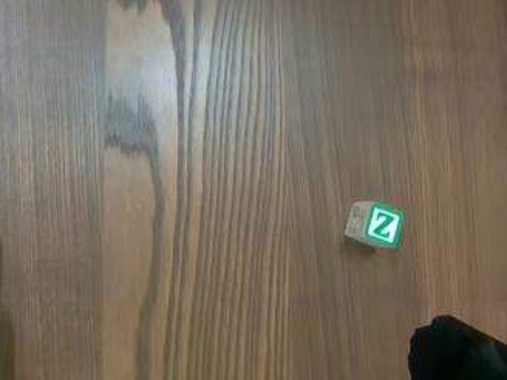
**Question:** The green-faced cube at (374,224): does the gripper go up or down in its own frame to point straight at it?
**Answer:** Down.

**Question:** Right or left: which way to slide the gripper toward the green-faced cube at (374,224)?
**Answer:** Right.

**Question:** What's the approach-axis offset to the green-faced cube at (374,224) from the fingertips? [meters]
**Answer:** About 0.267 m.

